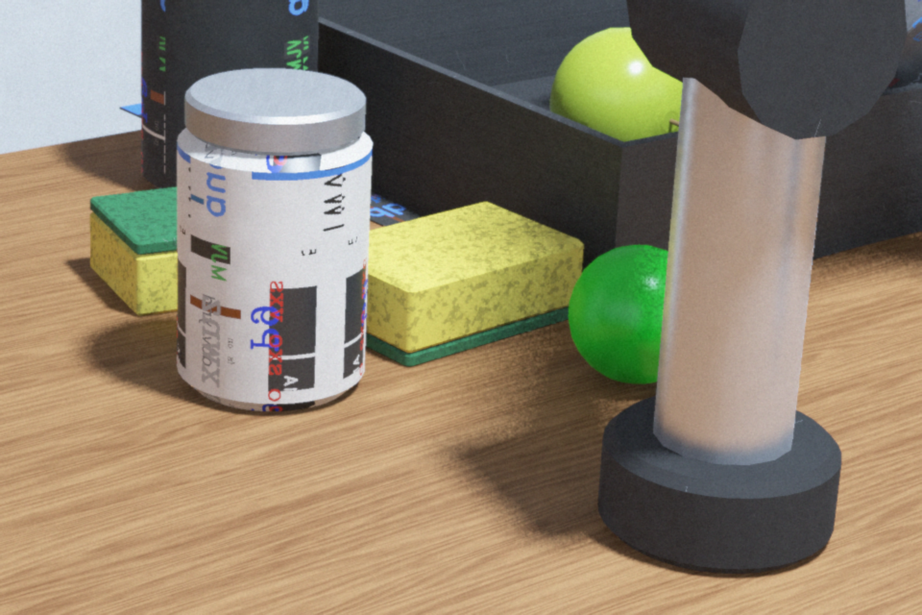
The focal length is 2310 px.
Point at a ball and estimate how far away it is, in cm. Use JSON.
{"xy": [621, 312], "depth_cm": 91.8}
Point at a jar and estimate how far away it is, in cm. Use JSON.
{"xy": [273, 238], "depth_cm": 87.5}
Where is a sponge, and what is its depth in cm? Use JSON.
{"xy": [465, 282], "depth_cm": 96.0}
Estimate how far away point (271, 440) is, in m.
0.884
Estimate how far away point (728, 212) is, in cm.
76.8
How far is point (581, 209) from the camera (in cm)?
102.6
